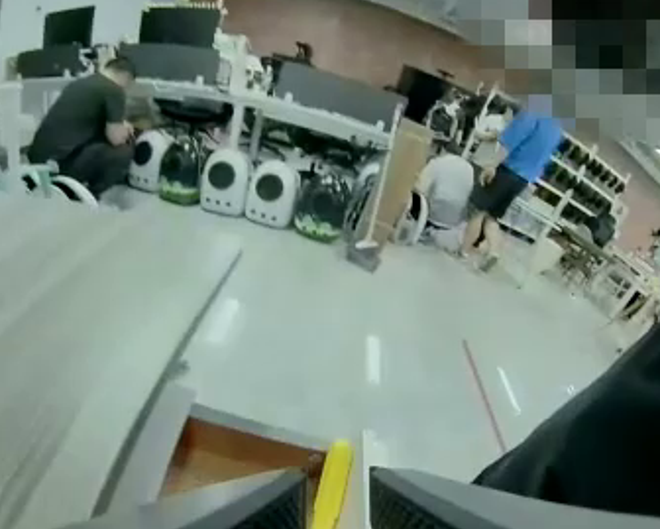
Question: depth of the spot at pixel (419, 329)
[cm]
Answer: About 146.4 cm from the camera.

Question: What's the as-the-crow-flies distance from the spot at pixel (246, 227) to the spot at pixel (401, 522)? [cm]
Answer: Around 196.3 cm, point to point.

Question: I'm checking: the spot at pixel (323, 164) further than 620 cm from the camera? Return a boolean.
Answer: False

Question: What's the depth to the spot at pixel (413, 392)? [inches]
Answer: Maybe 42.5 in.

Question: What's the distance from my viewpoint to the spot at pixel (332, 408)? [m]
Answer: Roughly 0.925 m from the viewpoint.

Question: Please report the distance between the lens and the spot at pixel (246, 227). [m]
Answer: 1.921 m or so.

